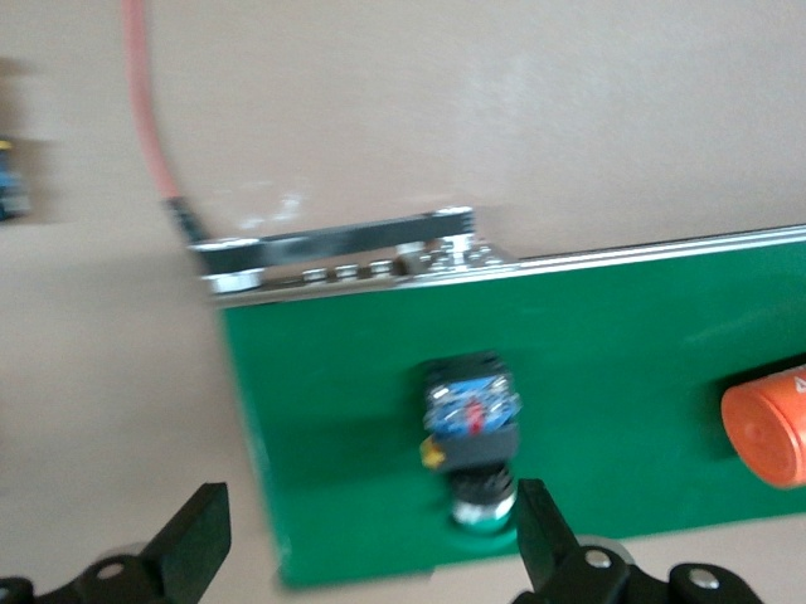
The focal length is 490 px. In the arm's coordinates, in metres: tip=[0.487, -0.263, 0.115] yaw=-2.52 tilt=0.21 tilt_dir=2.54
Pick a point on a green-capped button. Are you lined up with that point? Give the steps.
Green-capped button: pixel (472, 434)
Spot straight below the gripper: (374, 406)
Offset right in the image ≈ 0.043 m
Offset up in the image ≈ -0.010 m
Image right, in the arm's axes = (cos(yaw), sin(yaw)) = (cos(-2.52), sin(-2.52)) = (-0.813, -0.582)
Image up, in the arm's axes = (-sin(yaw), cos(yaw)) = (0.582, -0.813)
Move = offset right · image right + offset up · image up = 0.043 · (-0.813, -0.582) + (-0.010) · (0.582, -0.813) = (-0.041, -0.017) m
New position = tip + move = (0.487, -0.263) + (-0.041, -0.017) = (0.446, -0.280) m
Length of the move = √((-0.041)² + (-0.017)²) = 0.044 m
Lined up (within 0.02 m)? 0.044 ≥ 0.02, so no
